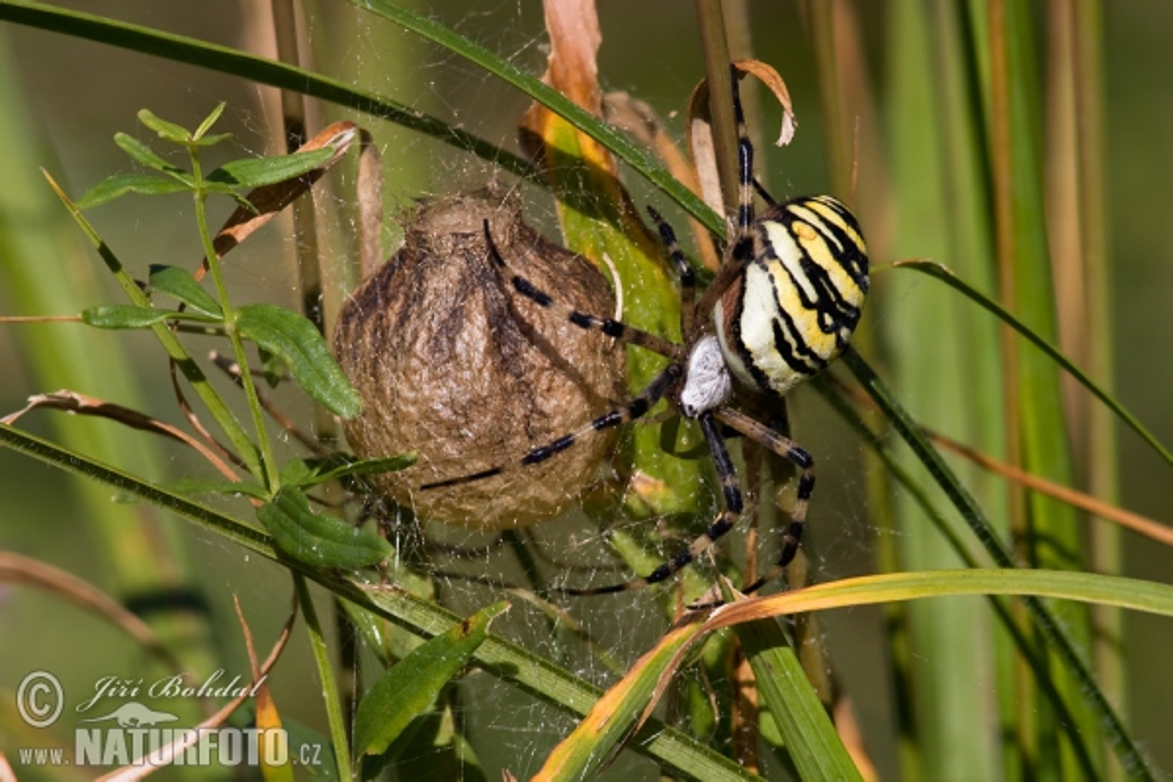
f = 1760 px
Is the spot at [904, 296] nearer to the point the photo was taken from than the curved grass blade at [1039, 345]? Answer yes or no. no
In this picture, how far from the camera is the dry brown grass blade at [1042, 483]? around 13.5 cm
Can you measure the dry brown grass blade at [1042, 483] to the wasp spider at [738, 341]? around 2.6 cm
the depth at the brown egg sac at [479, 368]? around 12.0 cm
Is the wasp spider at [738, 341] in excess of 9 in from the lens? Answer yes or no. no
